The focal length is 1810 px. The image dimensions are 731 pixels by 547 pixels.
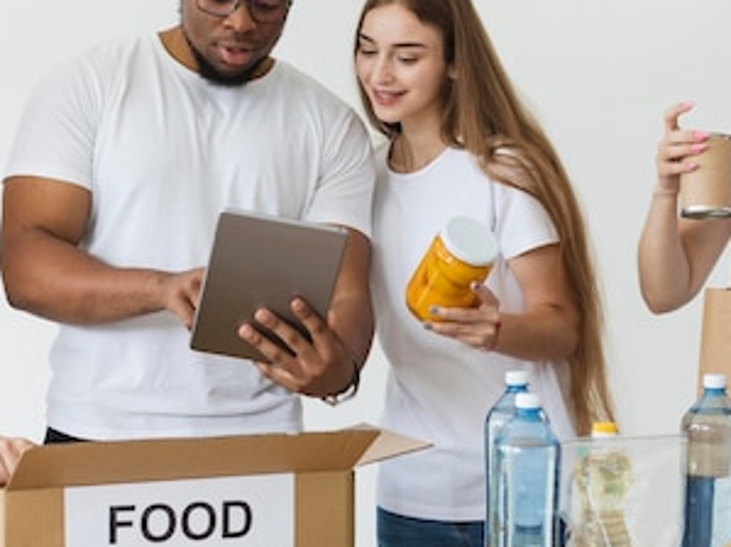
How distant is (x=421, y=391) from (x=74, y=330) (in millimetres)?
495

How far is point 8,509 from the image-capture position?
5.97ft

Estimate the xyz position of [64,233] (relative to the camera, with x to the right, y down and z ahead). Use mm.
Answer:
(-404, -54, 2470)

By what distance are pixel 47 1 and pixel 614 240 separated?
154 centimetres

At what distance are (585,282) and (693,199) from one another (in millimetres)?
426

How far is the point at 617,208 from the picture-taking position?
4655 mm

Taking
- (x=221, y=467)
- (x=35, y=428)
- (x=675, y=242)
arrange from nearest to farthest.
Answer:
(x=221, y=467), (x=675, y=242), (x=35, y=428)

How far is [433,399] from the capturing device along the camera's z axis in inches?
102

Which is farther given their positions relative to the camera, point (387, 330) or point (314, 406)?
point (314, 406)

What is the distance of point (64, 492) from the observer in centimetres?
184

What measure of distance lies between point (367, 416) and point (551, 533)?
2.56 metres

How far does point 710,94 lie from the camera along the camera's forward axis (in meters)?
4.72

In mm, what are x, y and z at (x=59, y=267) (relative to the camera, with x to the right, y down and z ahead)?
(-402, -8, 2418)

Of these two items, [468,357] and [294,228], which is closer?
[294,228]

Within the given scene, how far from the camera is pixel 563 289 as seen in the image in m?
2.59

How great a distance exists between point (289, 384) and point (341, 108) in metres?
0.49

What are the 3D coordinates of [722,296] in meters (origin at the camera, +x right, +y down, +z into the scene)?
(0.44, 0.03, 2.22)

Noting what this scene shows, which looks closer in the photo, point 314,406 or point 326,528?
point 326,528

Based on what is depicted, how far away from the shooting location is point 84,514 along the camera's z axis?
1849 mm

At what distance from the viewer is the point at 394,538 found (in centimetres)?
261

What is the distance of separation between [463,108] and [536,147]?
4.8 inches

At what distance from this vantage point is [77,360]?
2.52m

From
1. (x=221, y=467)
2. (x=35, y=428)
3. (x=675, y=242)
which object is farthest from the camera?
(x=35, y=428)
